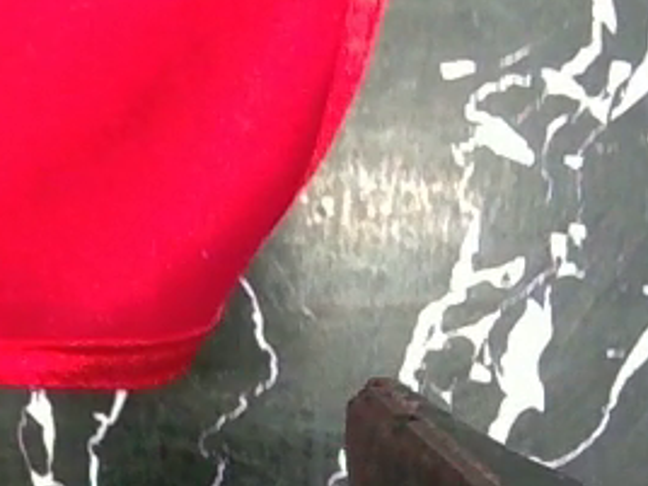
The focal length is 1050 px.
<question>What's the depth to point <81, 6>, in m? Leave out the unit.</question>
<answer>0.188</answer>
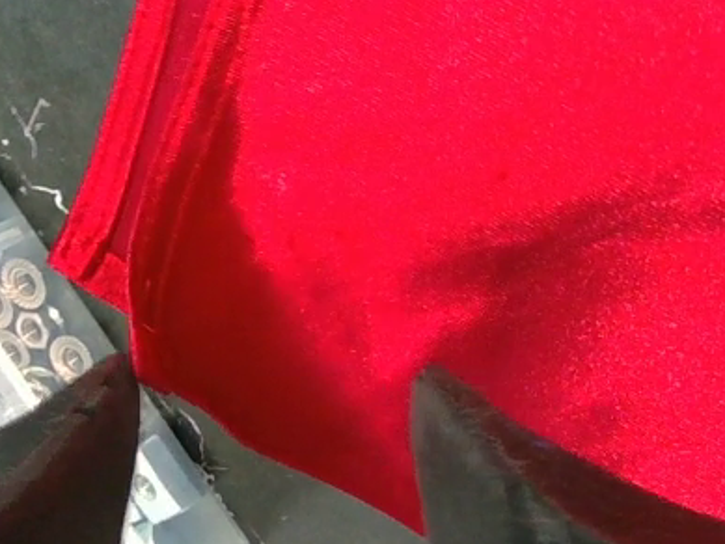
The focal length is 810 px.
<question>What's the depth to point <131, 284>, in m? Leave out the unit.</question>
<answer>0.171</answer>
